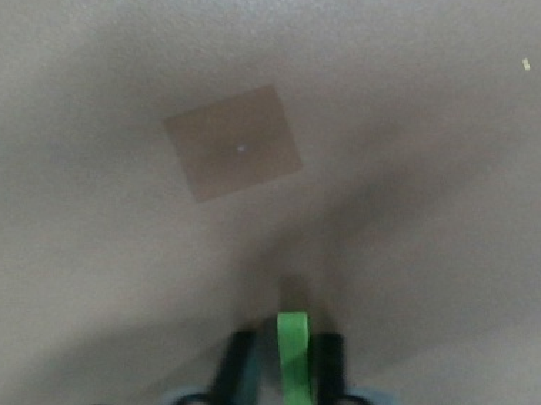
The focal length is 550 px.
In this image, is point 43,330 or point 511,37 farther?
point 43,330

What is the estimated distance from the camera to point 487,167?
0.461 ft

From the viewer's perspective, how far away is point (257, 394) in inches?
6.45

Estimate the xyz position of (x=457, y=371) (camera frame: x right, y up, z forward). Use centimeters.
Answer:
(5.5, -5.0, 16.1)

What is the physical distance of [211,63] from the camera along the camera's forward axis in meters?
0.137

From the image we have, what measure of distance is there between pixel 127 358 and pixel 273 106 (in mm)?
85

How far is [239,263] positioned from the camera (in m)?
0.154

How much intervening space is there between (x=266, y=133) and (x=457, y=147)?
0.163 feet

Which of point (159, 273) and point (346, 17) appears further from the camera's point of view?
point (159, 273)

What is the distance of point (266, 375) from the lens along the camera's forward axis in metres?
0.165

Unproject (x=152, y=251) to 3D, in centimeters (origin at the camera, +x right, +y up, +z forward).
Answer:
(-3.2, -1.3, 15.5)

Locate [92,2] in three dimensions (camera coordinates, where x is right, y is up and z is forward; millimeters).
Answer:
(-43, 48, 134)

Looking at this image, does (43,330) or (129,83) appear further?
(43,330)

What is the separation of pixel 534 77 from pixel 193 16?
8.6cm

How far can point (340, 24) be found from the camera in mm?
132

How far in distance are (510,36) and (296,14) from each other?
5.3 centimetres

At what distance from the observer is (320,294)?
156 millimetres

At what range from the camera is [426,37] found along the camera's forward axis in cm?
13.1

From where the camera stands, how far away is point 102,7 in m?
0.134

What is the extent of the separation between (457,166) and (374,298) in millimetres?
44

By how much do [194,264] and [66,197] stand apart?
3.8cm
